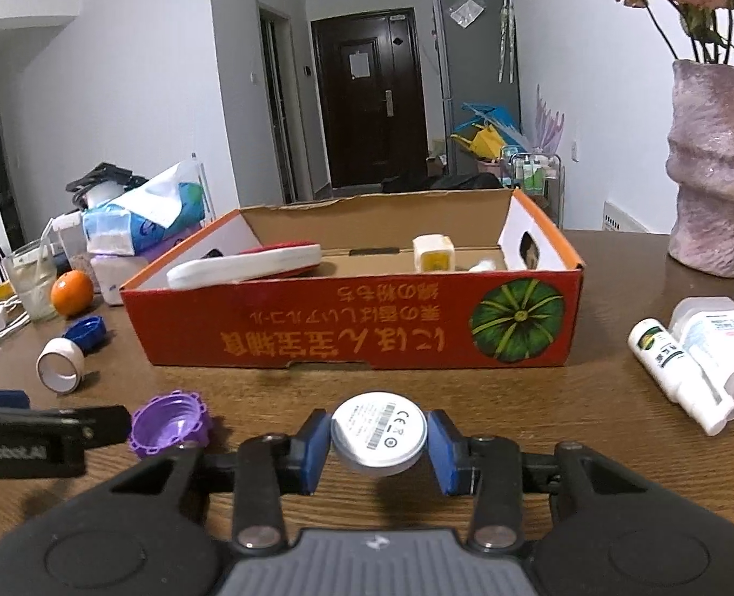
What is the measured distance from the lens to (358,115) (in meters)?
4.34

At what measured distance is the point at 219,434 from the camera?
224 mm

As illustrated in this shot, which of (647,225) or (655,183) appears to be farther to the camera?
(647,225)

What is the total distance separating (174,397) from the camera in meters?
0.23

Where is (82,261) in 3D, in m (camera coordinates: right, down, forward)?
(-0.411, -0.060, 0.475)

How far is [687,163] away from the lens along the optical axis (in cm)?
31.7

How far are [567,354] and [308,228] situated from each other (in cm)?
32.9

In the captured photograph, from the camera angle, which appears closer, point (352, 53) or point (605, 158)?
point (605, 158)

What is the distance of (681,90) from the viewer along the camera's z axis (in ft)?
0.97

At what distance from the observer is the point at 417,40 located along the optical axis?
3832 mm

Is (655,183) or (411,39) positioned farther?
(411,39)

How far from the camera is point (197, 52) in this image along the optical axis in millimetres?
2204

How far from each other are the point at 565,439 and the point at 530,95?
2.58 metres

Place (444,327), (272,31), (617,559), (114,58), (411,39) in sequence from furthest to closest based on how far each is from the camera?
(411,39), (272,31), (114,58), (444,327), (617,559)

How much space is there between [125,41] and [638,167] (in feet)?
10.78

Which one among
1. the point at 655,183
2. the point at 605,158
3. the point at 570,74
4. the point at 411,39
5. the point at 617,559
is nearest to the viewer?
the point at 617,559

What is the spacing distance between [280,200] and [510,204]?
10.708ft

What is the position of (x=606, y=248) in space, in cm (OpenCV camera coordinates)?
(29.2, -6.6, 42.8)

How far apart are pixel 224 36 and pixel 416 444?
3090 millimetres

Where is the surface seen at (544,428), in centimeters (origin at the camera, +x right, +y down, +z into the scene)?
(9.8, 7.1, 19.9)

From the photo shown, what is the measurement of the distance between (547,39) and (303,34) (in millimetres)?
3165

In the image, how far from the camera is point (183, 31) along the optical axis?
2.13 m

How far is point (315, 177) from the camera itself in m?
4.36
